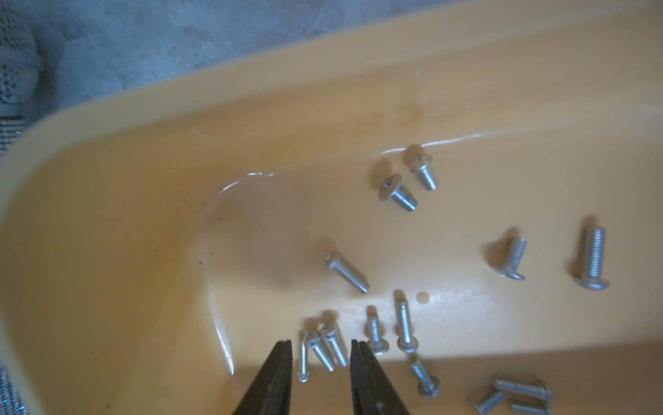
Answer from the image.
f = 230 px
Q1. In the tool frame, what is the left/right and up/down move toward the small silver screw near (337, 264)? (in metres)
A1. Right by 0.006 metres; up by 0.022 metres

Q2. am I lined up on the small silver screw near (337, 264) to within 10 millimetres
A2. No

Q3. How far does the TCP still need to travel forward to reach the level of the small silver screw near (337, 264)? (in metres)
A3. 0.022 metres

